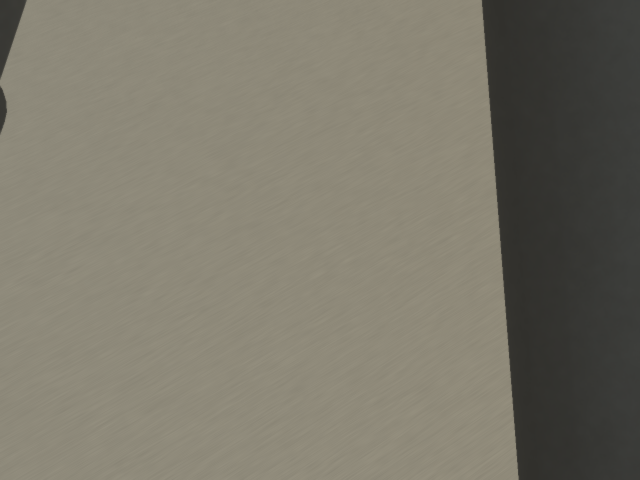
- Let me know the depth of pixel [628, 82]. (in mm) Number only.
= 650
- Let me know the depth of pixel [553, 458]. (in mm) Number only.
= 697
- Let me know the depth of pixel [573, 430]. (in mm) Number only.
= 688
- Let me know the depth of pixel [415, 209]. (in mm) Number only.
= 1665
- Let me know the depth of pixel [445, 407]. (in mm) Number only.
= 1406
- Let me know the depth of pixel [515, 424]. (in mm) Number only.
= 712
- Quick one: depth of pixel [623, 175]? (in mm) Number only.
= 658
